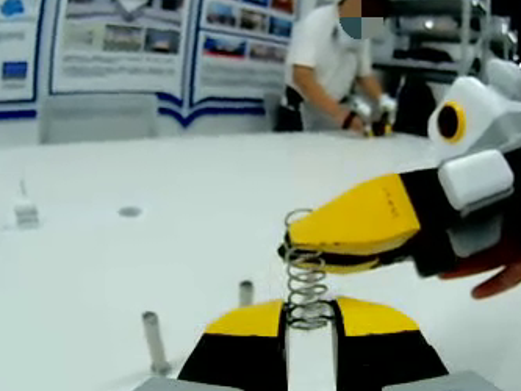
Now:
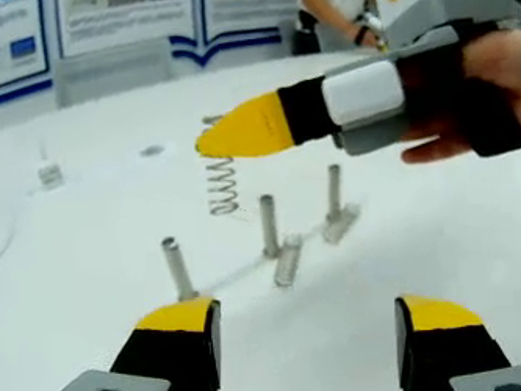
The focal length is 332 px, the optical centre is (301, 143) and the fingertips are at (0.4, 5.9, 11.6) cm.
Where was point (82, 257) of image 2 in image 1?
[55, 309]
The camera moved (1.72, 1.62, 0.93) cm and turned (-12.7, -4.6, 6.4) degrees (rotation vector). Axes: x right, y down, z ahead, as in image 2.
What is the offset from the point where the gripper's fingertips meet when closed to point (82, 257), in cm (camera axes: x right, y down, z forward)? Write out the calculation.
Same point in image 1: (55, 309)
Lens distortion: too large to triangulate
Depth: about 26.1 cm
Right of the camera: about -21.6 cm
Down from the camera: about 11.2 cm
Offset = (right, down, depth) - fingertips = (-21.6, 11.2, 26.1) - (0.4, 5.9, 11.6) = (-22.0, 5.3, 14.5) cm
If I closed now, would that point be between the fingertips? no
